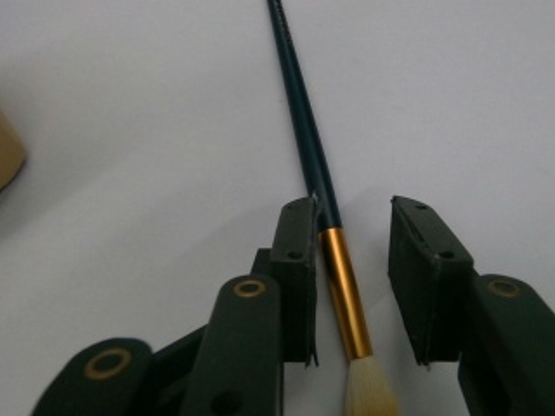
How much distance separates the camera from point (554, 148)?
11.5cm

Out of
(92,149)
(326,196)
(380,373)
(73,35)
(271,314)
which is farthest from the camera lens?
(73,35)

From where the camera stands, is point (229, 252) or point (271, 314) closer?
point (271, 314)

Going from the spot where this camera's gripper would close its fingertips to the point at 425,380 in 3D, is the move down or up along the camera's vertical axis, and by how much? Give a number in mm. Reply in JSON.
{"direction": "down", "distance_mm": 38}

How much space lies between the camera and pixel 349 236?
11.2cm

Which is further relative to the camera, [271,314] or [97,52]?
[97,52]

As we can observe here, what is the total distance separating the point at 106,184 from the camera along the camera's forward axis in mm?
128

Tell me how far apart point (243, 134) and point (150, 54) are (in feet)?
0.172

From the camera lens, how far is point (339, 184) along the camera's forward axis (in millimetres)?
118

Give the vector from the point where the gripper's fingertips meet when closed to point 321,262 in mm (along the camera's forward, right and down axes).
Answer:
(-7, -8, 8)

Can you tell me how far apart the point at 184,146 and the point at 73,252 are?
0.047 metres

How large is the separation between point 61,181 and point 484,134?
0.141 meters

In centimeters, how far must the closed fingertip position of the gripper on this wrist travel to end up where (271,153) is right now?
3.7

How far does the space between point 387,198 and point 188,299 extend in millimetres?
66

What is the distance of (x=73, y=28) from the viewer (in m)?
0.156

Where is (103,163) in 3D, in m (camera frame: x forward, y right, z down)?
(0.131, -0.057, -0.015)

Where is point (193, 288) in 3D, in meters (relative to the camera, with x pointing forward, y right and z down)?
(0.111, -0.024, 0.023)

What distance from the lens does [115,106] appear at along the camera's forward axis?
13.9cm

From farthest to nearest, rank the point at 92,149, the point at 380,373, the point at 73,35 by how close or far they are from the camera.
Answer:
the point at 73,35, the point at 92,149, the point at 380,373

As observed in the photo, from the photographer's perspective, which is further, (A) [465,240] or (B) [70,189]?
(B) [70,189]

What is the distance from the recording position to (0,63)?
152mm

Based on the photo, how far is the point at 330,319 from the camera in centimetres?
10.3

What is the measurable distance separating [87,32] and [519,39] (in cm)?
16.6

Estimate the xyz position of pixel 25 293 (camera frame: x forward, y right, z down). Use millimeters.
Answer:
(117, -73, 25)

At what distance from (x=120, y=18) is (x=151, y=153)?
0.217ft

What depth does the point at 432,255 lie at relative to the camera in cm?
6.8

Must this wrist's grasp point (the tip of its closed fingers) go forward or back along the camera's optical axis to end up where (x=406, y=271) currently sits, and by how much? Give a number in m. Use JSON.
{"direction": "back", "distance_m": 0.032}
